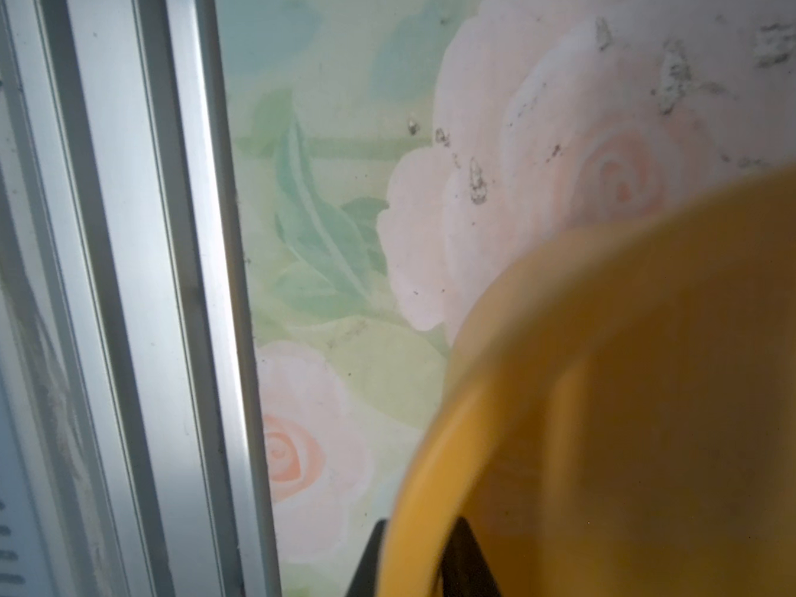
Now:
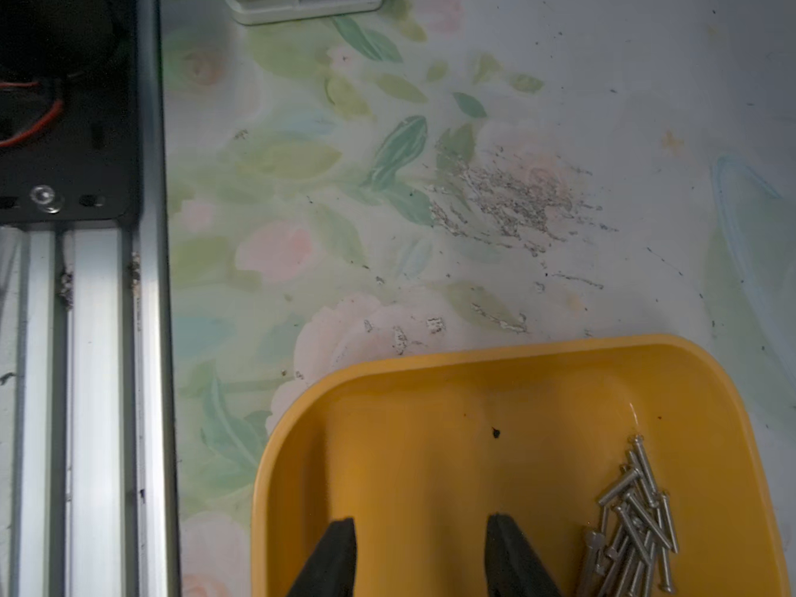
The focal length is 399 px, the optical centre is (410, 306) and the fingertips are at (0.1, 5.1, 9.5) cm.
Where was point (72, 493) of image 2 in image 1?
[118, 278]
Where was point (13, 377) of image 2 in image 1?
[2, 87]
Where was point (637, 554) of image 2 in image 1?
out of view
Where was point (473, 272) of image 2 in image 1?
out of view
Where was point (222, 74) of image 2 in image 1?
out of view
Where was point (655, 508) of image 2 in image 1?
out of view
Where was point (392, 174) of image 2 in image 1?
out of view
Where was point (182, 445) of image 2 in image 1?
[249, 238]
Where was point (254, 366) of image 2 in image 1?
[360, 110]
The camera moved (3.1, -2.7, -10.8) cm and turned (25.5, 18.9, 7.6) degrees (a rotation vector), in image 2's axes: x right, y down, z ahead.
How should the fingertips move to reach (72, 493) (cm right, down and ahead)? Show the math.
In image 1: (118, 278)
Lens distortion: small
Corrected for the turn = (118, 278) rotated by (-25.5, -18.9, -7.6) degrees = (-214, 572)
Parallax in x = -214 - 72 = -286 px
Pixels from centre = -214 - 410 = -624 px
Depth = (focal length · move right - pixels from centre · move ahead) / parallax = (399 · 3.1 - (-624) · (-10.8)) / (-286) = (1236.9 - 6739.2) / (-286) = -5502.3 / (-286) = 19.2 cm
Right of the camera ≈ -16.4 cm
Down from the camera ≈ 8.4 cm
Offset = (right, down, depth) - fingertips = (-16.4, 8.4, 19.2) - (0.1, 5.1, 9.5) = (-16.5, 3.3, 9.7) cm
Is that point where the fingertips would close? no
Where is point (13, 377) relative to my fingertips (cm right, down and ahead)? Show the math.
In image 1: (2, 87)
Lens distortion: small
Corrected for the turn = (2, 87) rotated by (-25.5, -18.9, -7.6) degrees = (-337, 310)
Parallax in x = -337 - 13 = -350 px
Pixels from centre = -337 - 410 = -747 px
Depth = (focal length · move right - pixels from centre · move ahead) / parallax = (399 · 3.1 - (-747) · (-10.8)) / (-350) = (1236.9 - 8067.6) / (-350) = -6830.7 / (-350) = 19.5 cm
Right of the camera ≈ -19.5 cm
Down from the camera ≈ 3.2 cm
Offset = (right, down, depth) - fingertips = (-19.5, 3.2, 19.5) - (0.1, 5.1, 9.5) = (-19.6, -1.9, 10.0) cm
Is that point where the fingertips would close? no
